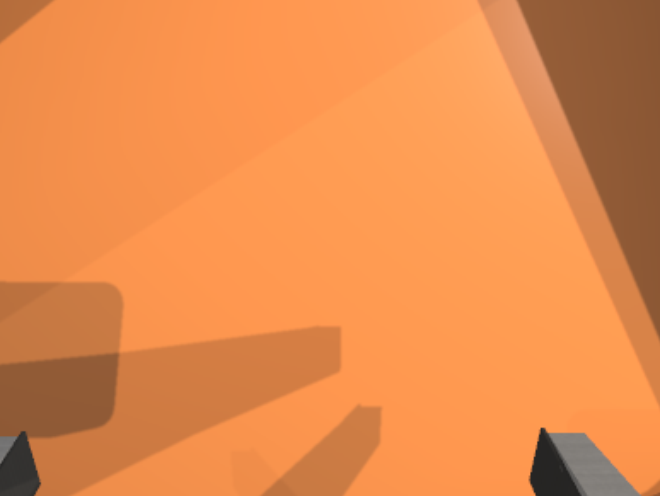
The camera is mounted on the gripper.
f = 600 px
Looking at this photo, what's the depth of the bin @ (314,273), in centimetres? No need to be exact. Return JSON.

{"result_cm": 15}

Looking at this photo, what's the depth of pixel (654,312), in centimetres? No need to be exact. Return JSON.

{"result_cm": 16}

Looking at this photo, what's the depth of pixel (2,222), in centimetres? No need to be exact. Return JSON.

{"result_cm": 14}

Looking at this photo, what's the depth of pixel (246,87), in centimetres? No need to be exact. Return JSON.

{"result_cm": 13}

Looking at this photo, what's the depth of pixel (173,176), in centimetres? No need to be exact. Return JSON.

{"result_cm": 14}

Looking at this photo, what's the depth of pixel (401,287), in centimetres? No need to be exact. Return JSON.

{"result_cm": 15}

